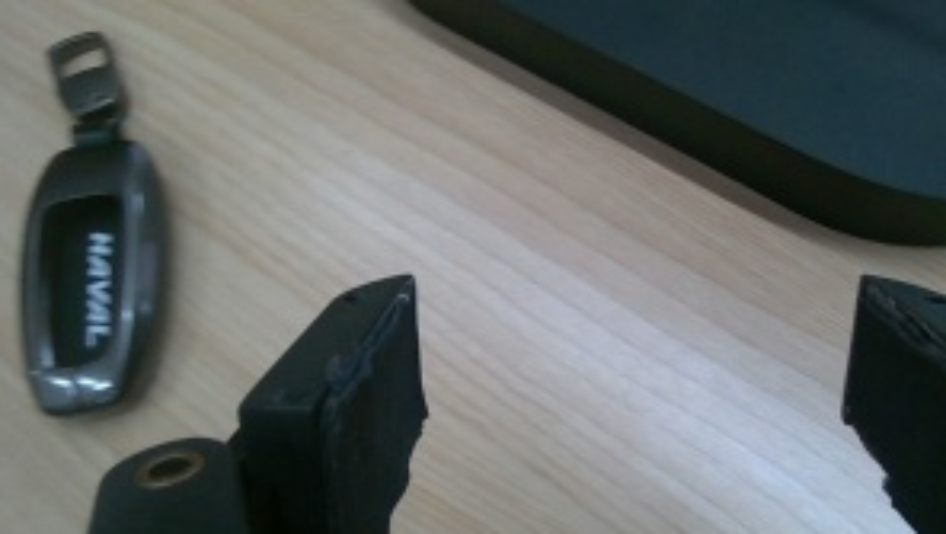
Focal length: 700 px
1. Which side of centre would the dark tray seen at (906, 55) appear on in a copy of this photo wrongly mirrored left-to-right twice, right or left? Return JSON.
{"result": "right"}
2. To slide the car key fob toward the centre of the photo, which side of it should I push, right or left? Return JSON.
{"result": "left"}
